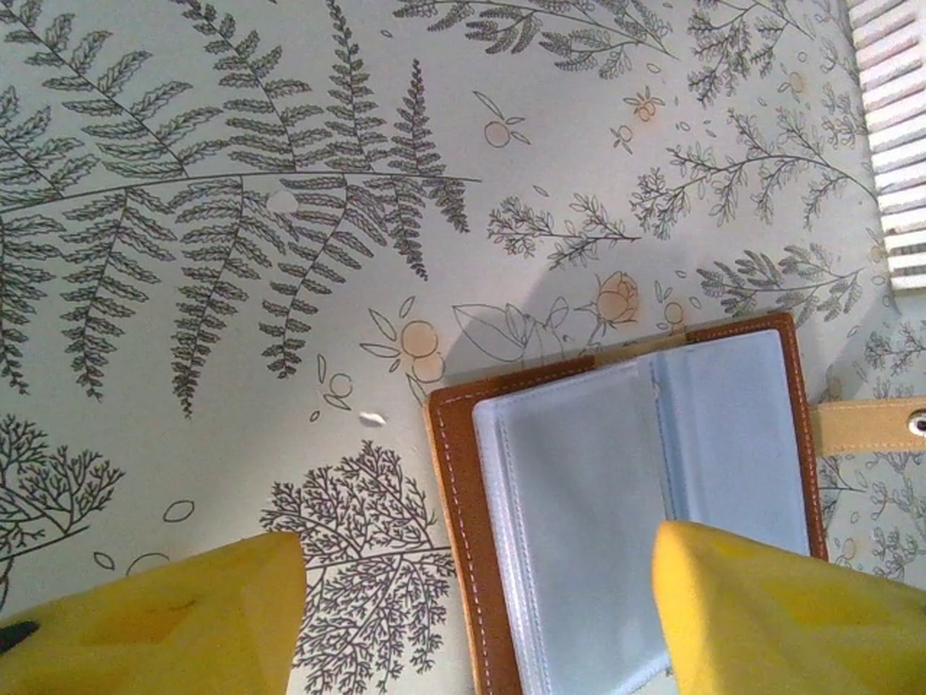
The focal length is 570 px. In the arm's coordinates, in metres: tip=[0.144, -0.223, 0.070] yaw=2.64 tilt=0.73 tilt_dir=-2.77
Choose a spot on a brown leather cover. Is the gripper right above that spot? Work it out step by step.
Brown leather cover: pixel (449, 409)
Spot straight below the gripper: (365, 502)
Offset right in the picture ≈ 0.020 m
Offset up in the picture ≈ 0.024 m
Picture right, in the arm's axes = (cos(yaw), sin(yaw)) = (cos(2.64), sin(2.64)) = (-0.877, 0.481)
Picture up, in the arm's axes = (-sin(yaw), cos(yaw)) = (-0.481, -0.877)
Move = offset right × picture right + offset up × picture up = 0.020 × (-0.877, 0.481) + 0.024 × (-0.481, -0.877) = (-0.029, -0.011) m
Target = tip + move = (0.144, -0.223) + (-0.029, -0.011) = (0.115, -0.234) m
Length of the move = √((-0.029)² + (-0.011)²) = 0.031 m
Lined up (within 0.02 m)? 0.031 ≥ 0.02, so no
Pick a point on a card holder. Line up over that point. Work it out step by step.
Card holder: pixel (680, 433)
Spot straight below the gripper: (365, 502)
Offset right in the picture ≈ 0.103 m
Offset up in the picture ≈ 0.013 m
Picture right, in the arm's axes = (cos(yaw), sin(yaw)) = (cos(2.64), sin(2.64)) = (-0.877, 0.481)
Picture up, in the arm's axes = (-sin(yaw), cos(yaw)) = (-0.481, -0.877)
Move = offset right × picture right + offset up × picture up = 0.103 × (-0.877, 0.481) + 0.013 × (-0.481, -0.877) = (-0.097, 0.038) m
Target = tip + move = (0.144, -0.223) + (-0.097, 0.038) = (0.047, -0.185) m
Length of the move = √((-0.097)² + 0.038²) = 0.104 m
Lined up before the move (within 0.02 m)? 0.104 ≥ 0.02, so no
